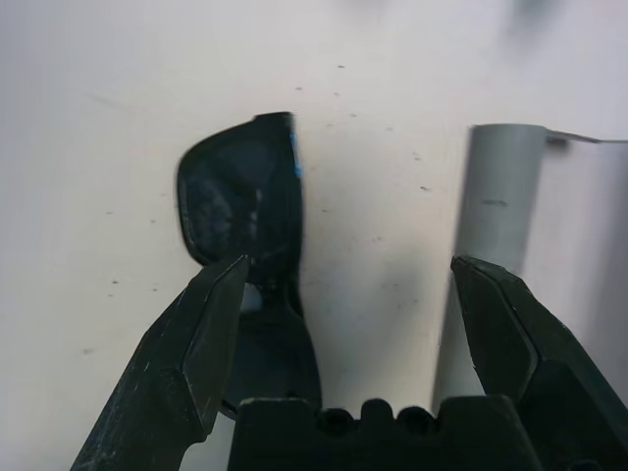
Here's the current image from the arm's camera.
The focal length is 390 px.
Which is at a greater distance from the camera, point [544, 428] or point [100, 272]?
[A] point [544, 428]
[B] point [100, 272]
[B] point [100, 272]
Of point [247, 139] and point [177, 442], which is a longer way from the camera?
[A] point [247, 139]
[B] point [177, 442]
[A] point [247, 139]
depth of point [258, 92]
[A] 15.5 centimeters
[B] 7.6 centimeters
[A] 15.5 centimeters
